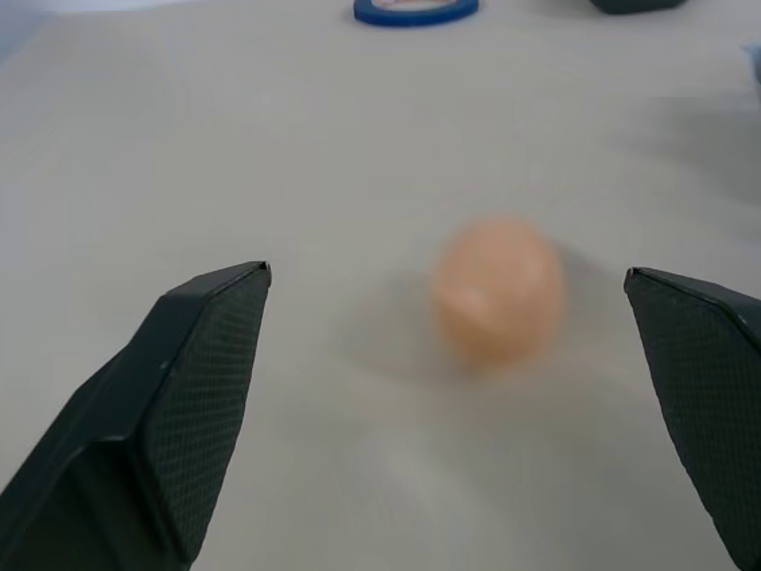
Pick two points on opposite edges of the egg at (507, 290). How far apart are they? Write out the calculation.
Actual size ~ 4.0 cm
Endpoints: (431, 303), (564, 281)
Size in the image = sqrt((564 - 431)**2 + (303 - 281)**2) = 135 px
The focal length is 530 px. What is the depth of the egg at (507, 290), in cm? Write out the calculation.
Depth = focal length * actual size / size in the image = 530 * 4.0 / 135 = 15.7 cm
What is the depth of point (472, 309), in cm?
14.9
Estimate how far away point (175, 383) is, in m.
0.06
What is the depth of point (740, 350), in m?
0.07
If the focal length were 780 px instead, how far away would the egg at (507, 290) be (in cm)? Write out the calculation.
Depth = focal length * actual size / size in the image = 780 * 4.0 / 135 = 23.1 cm
